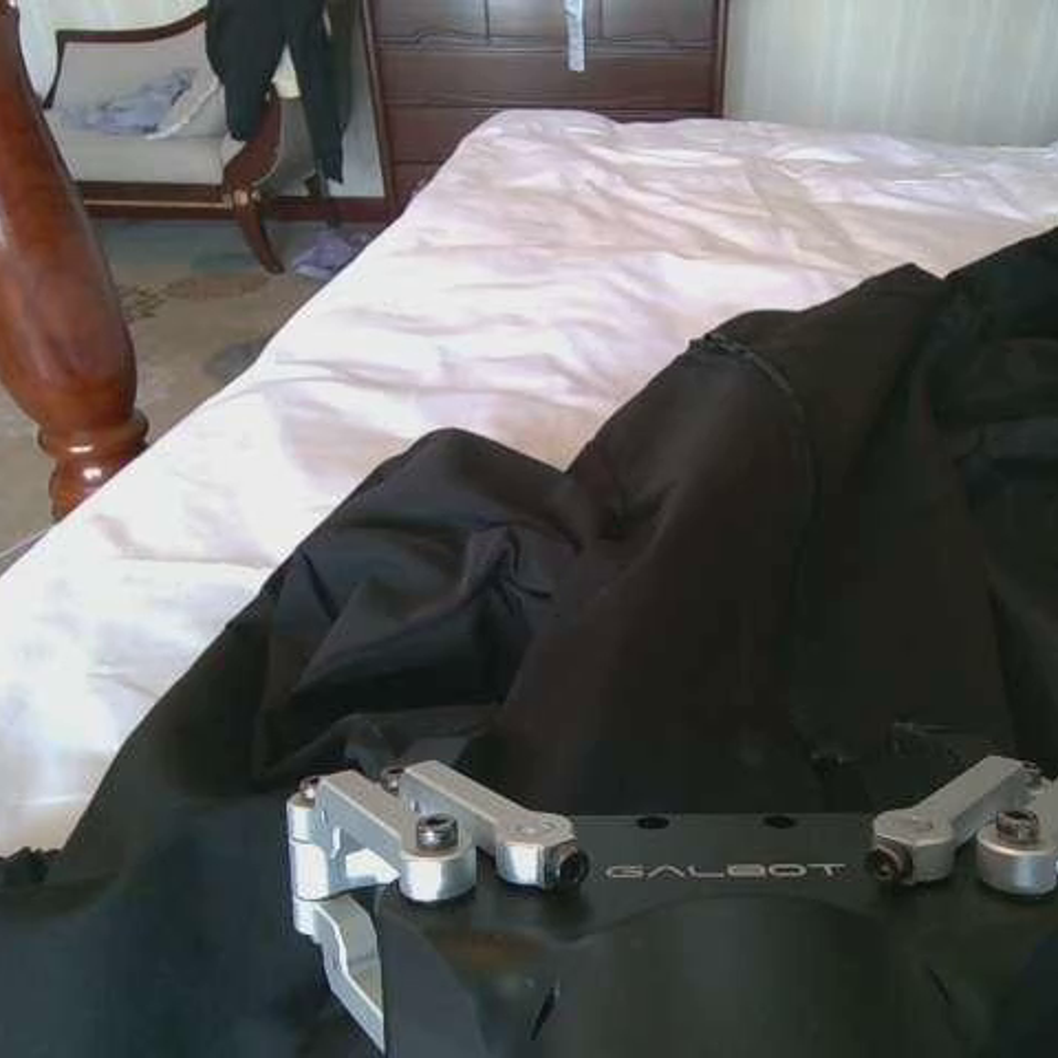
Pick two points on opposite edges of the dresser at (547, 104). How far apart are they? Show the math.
True size ~ 113.4 cm
Edge pixels: (375, 104), (719, 104)
Apparent size = 719 - 375 = 344 px
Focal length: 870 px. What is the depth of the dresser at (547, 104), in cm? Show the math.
Depth = focal length * true size / apparent size = 870 * 113.4 / 344 = 286.8 cm
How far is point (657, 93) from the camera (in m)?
2.817
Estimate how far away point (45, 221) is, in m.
0.600
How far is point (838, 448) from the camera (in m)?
0.360
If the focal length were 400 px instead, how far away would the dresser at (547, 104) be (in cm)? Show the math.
Depth = focal length * true size / apparent size = 400 * 113.4 / 344 = 131.9 cm
